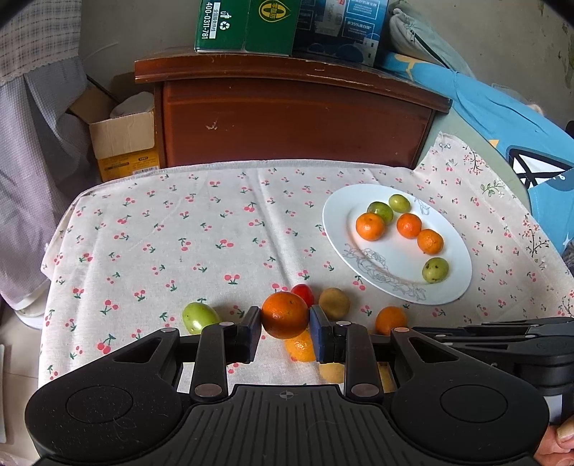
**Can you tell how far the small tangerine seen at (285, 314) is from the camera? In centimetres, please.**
roughly 13.9 centimetres

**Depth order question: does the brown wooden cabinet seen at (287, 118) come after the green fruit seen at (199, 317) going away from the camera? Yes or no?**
yes

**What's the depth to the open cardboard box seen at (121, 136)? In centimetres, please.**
roughly 37.4 centimetres

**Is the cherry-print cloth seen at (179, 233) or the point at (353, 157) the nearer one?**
the cherry-print cloth seen at (179, 233)

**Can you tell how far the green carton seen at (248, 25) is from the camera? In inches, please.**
roughly 8.7 inches

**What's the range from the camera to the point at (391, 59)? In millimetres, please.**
roughly 476 millimetres

